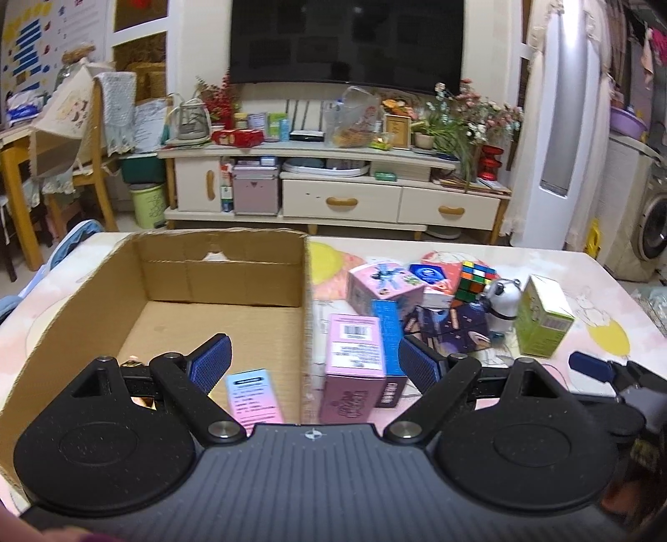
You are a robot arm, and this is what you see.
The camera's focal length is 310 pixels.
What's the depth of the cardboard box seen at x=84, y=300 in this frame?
0.213 m.
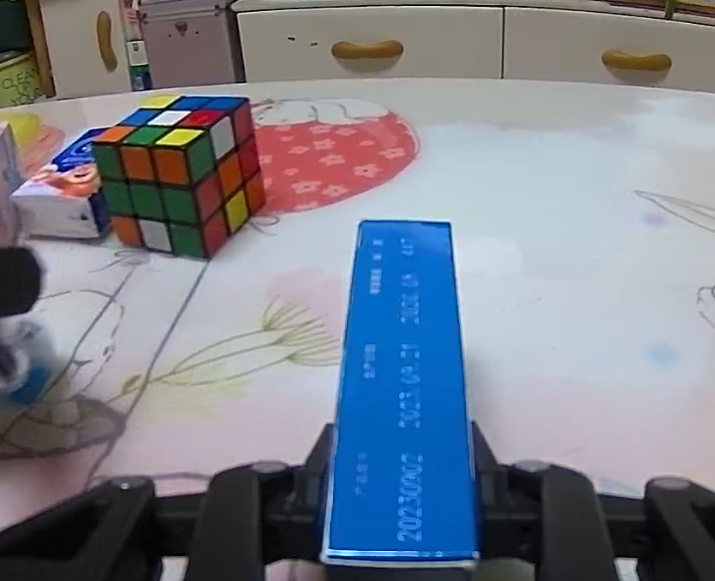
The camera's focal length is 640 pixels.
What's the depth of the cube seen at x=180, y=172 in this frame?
0.224 m.
